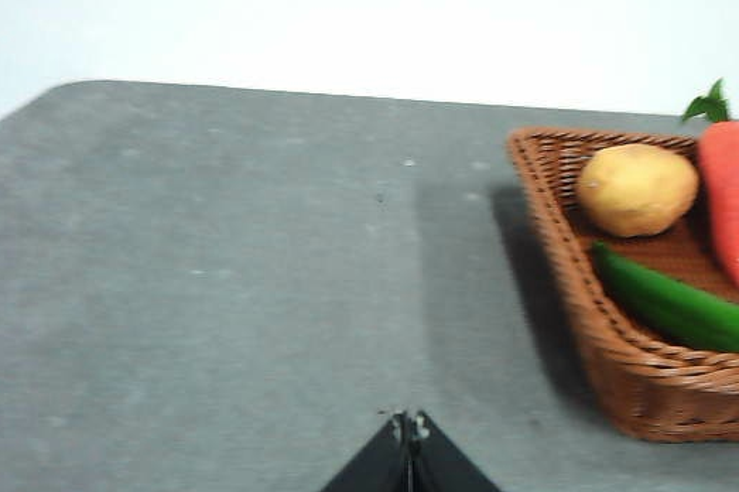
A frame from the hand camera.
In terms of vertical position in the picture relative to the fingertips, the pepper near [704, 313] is further up.
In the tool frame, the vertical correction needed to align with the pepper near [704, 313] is 4.7 cm down.
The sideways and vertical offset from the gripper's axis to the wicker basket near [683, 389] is 10.4 cm right and 4.6 cm down.
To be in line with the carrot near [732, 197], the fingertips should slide 21.3 cm right.
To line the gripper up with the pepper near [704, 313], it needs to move 14.8 cm right.
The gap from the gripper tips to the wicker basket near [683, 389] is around 15.5 cm.
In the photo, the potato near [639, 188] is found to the right of the gripper.
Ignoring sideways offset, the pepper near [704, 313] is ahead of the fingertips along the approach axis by 18.8 cm.
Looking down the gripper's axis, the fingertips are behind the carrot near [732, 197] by 31.0 cm.
